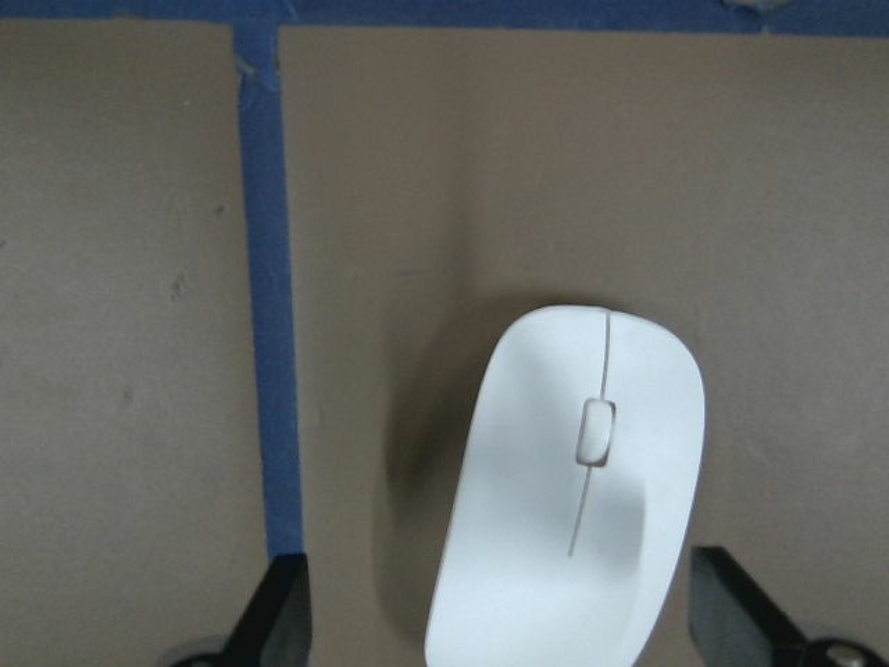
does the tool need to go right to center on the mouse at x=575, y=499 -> yes
